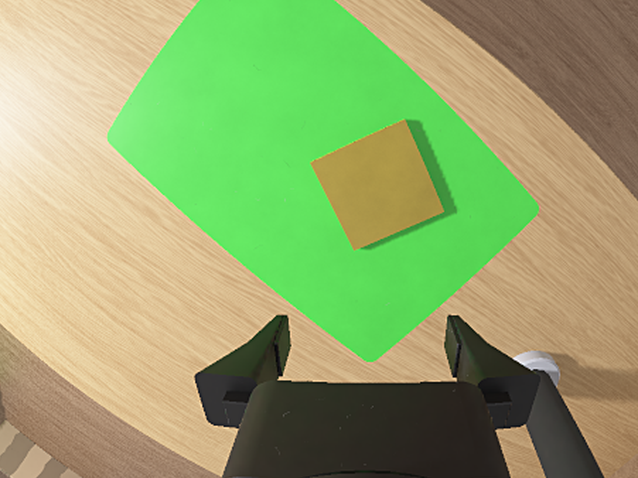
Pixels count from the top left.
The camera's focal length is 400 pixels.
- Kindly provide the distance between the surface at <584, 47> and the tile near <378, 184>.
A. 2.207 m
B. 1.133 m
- B.
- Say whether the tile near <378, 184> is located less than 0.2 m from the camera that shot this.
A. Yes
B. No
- B.
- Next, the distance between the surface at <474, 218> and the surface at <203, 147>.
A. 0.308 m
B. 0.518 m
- A.
